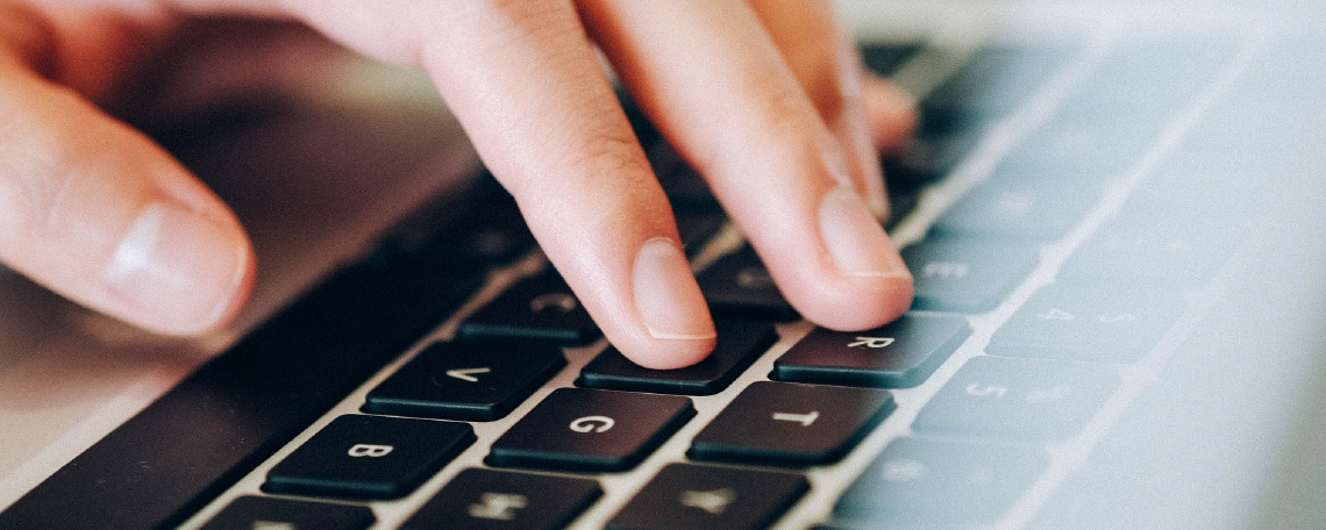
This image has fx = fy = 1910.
(1) Tell me how far into the scene the black key at pixel x=369, y=456 sits, measured from the camera. Measure in centimetres. Answer in a sentence.
Solution: The camera is 17.4 cm from the black key at pixel x=369, y=456.
(2) Are the camera and the spot at pixel x=578, y=130 more than 30 cm apart?
Solution: No
(3) How far do you reckon the spot at pixel x=99, y=437 is from the black key at pixel x=369, y=456, in centimetres? Tell me briefly.
Solution: Best guess: 3.3 cm.
(4) Camera-to-spot at pixel x=1240, y=278 range, in centimetres? Tell me briefly.
Solution: I'd say 18.6 cm.
